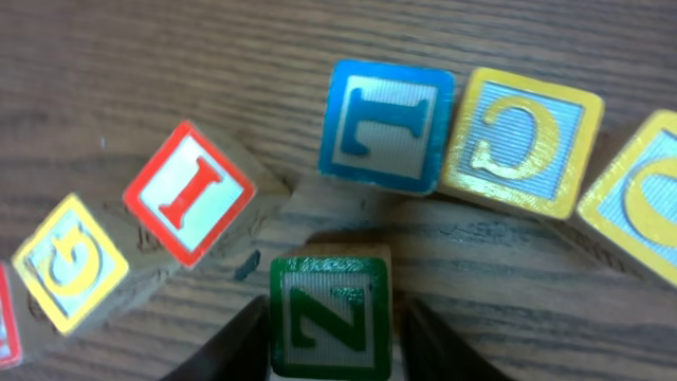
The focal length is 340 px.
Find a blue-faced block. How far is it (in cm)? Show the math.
Location: (391, 100)
Edges: (326, 117), (446, 134)
Size in the image = √((446 − 326)² + (134 − 117)²) = 121 px
Actual size ≈ 2.9 cm
Distance = focal length × actual size ÷ size in the image = 340 × 2.9 ÷ 121 = 8.1 cm
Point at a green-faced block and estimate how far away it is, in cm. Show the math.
Location: (330, 279)
Edges: (271, 312), (390, 312)
Size in the image = 390 − 271 = 119 px
Actual size ≈ 2.9 cm
Distance = focal length × actual size ÷ size in the image = 340 × 2.9 ÷ 119 = 8.3 cm
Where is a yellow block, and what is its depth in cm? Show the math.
Location: (527, 120)
Edges: (456, 126), (586, 162)
Size in the image = √((586 − 456)² + (162 − 126)²) = 135 px
Actual size ≈ 2.8 cm
Distance = focal length × actual size ÷ size in the image = 340 × 2.8 ÷ 135 = 7.1 cm
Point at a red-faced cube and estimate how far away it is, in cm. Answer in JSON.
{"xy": [203, 196], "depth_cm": 9.0}
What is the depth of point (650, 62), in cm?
10.0
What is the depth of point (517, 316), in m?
0.103
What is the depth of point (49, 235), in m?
0.099
